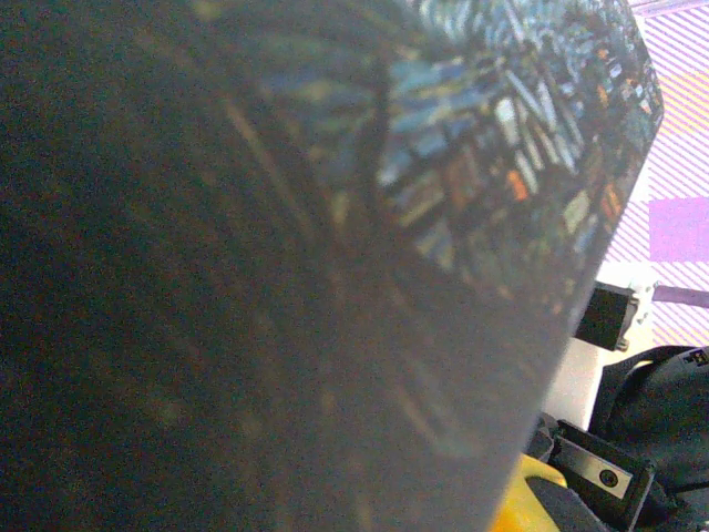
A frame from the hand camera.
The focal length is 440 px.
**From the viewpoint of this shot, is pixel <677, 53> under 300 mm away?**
no

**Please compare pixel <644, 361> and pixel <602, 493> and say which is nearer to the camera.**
pixel <602, 493>

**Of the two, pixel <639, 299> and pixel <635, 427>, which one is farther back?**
pixel <635, 427>

